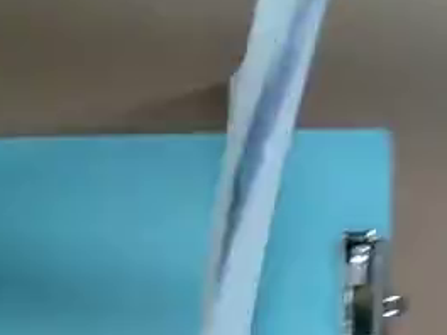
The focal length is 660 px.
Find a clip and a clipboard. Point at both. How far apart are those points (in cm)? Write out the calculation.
Clip: pixel (361, 307), depth ≈ 40.8 cm
Clipboard: pixel (46, 294), depth ≈ 38.9 cm
Offset across the image ≈ 19.0 cm
Depth offset = 40.8 - 38.9 = 1.9 cm
Distance = √(offset across the image² + depth offset²) = √(19.0² + 1.9²) = 19.1 cm
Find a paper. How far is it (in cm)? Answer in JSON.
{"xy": [265, 160], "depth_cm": 11.1}
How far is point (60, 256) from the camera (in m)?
0.385
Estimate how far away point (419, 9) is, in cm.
37.7
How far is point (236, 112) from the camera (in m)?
0.114
